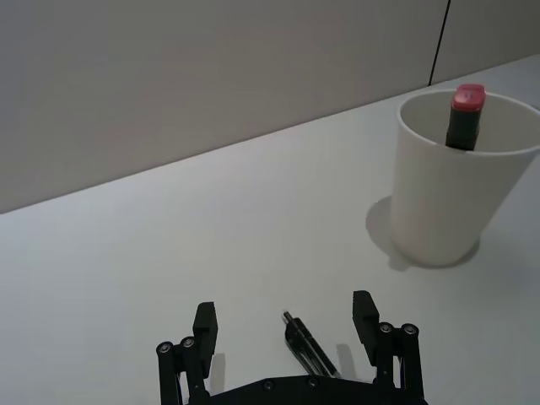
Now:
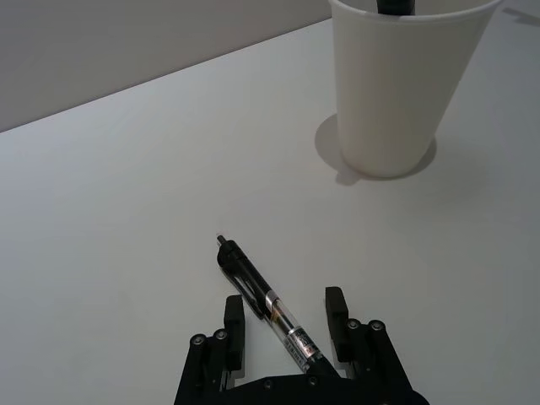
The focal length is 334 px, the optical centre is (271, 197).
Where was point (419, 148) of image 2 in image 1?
[467, 244]
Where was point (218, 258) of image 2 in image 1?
[285, 334]
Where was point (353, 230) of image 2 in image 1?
[406, 316]
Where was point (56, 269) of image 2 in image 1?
[139, 330]
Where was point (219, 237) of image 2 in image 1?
[285, 313]
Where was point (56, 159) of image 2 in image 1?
[138, 226]
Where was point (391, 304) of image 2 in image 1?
[446, 393]
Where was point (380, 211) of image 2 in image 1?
[430, 298]
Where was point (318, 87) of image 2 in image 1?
[367, 174]
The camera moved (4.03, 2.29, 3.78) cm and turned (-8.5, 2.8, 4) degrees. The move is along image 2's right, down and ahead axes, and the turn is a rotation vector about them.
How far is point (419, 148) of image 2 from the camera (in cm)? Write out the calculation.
In image 1: (467, 244)
Lens distortion: small
With the camera's turn undone = (467, 244) rotated by (8.5, -2.8, -4) degrees = (445, 181)
Parallax in y = 181 - 148 = 33 px
Pixels from centre = 181 - 197 = -16 px
Depth = (focal length × move down - pixels from centre × move ahead) / parallax = (334 × 2.29 - (-16) × 3.78) / 33 = (764.86 - (-60.48)) / 33 = 825.34 / 33 = 25.0 cm
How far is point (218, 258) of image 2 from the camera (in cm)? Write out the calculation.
In image 1: (285, 334)
Lens distortion: small
With the camera's turn undone = (285, 334) rotated by (8.5, -2.8, -4) degrees = (276, 278)
Parallax in x = 276 - 218 = 58 px
Pixels from centre = 276 - 271 = 5 px
Depth = (focal length × move right - pixels from centre × move ahead) / parallax = (334 × 4.03 - 5 × 3.78) / 58 = (1346.02 - 18.9) / 58 = 1327.12 / 58 = 22.9 cm
